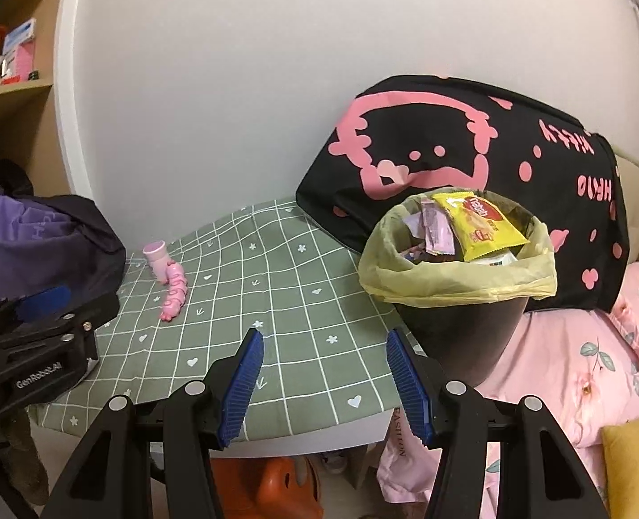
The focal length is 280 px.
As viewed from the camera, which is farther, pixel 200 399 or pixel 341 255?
pixel 341 255

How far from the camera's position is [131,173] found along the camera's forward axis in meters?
0.47

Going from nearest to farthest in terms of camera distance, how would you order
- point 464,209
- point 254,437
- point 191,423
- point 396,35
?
point 191,423, point 254,437, point 464,209, point 396,35

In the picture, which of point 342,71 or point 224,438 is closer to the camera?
point 224,438

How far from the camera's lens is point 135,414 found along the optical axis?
6.3 centimetres

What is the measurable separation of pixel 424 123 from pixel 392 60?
0.16 metres

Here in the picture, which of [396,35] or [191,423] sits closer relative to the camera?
[191,423]

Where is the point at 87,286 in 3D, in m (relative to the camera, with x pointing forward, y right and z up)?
(0.400, -0.457, -0.051)

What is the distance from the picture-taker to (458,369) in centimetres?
32.9

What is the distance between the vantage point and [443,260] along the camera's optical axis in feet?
0.88

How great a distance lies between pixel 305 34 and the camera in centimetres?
38.9

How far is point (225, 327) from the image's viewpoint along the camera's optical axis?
0.37m

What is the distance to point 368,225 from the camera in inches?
18.37

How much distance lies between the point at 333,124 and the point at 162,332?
1.562 feet

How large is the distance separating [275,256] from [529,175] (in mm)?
539

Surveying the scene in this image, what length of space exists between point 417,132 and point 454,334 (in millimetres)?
332

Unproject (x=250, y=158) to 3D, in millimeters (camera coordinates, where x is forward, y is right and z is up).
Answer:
(510, -136, 199)

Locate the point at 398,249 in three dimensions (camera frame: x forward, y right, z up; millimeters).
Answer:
(317, 93, 12)

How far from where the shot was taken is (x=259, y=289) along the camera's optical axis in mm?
434

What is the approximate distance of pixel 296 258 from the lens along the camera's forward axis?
18.83 inches

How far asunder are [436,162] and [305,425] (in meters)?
0.43

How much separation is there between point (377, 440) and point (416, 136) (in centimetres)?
50.2

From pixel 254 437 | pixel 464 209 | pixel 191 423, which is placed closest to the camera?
pixel 191 423
